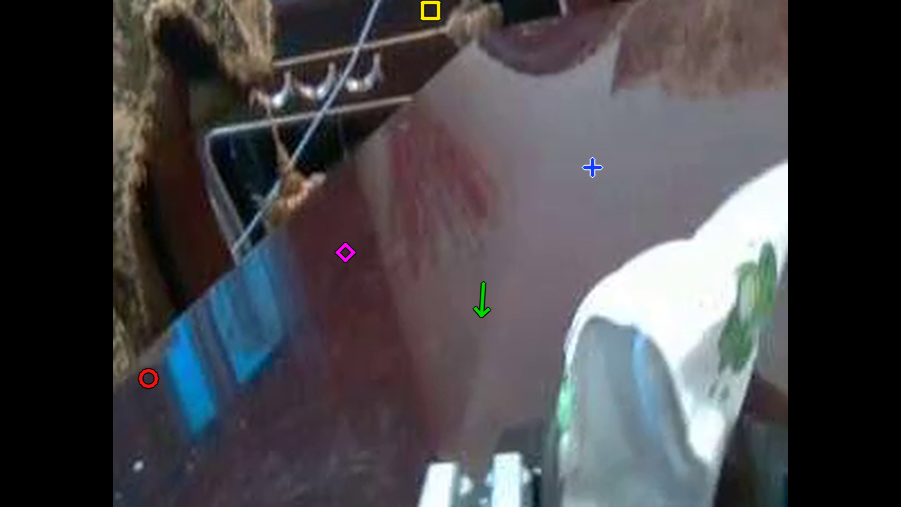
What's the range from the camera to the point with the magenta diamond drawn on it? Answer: 413 millimetres
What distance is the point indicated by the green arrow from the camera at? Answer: 314 millimetres
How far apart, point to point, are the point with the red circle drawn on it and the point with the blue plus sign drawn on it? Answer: 229 millimetres
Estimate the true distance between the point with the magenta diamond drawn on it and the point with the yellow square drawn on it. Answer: 974 millimetres
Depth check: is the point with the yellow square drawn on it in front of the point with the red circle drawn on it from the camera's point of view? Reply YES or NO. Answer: NO
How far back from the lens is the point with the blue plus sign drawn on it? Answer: 401 millimetres
